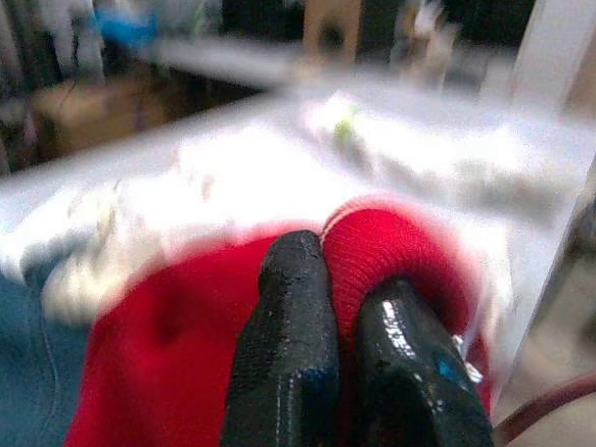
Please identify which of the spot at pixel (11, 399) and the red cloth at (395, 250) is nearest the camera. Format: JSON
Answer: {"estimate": "red cloth at (395, 250)"}
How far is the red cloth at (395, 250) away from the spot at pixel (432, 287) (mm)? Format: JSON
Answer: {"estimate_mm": 9}
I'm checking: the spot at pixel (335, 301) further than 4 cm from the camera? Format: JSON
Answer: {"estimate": true}
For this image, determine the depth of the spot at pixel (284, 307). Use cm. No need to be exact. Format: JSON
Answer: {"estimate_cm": 6}
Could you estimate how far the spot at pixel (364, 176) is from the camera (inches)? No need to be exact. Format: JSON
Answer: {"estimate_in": 27}
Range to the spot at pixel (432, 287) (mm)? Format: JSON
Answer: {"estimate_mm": 70}
